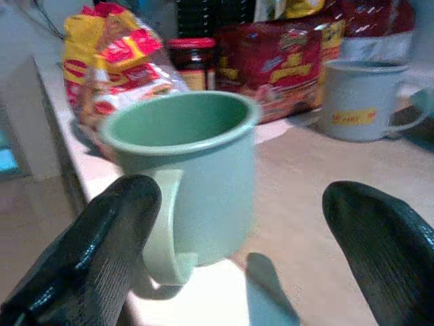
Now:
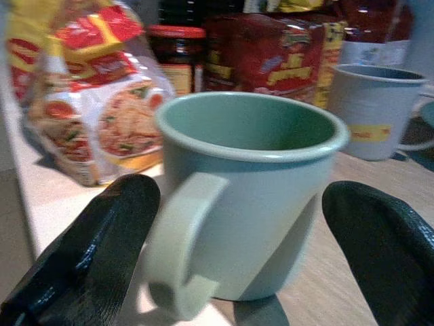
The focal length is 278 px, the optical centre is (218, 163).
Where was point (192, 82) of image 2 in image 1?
[205, 83]
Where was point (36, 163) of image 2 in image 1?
[86, 152]
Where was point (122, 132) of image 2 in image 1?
hidden
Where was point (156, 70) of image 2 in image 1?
[174, 75]
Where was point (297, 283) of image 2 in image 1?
[277, 225]
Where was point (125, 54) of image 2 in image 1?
[149, 65]
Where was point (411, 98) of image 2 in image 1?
[394, 84]
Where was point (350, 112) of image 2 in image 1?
[339, 100]
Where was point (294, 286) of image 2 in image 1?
[275, 227]
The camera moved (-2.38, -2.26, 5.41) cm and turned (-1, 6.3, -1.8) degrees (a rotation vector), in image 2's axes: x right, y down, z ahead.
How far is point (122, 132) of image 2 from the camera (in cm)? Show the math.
Match in image 1: hidden, so can't triangulate
Depth by eye: about 21.3 cm
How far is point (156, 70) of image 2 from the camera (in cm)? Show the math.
Match in image 1: (174, 75)
Lens distortion: small
Corrected for the turn = (174, 75) rotated by (1, -6.3, 1.8) degrees = (145, 66)
Disparity in x = 145 - 156 = -11 px
Pixels from centre = 145 - 218 = -73 px
Depth = (focal length * move right - pixels from centre * move ahead) / disparity = (278 * (-2.38) - (-73) * 5.41) / (-11) = (-661.64 - (-394.93)) / (-11) = -266.71 / (-11) = 24.2 cm
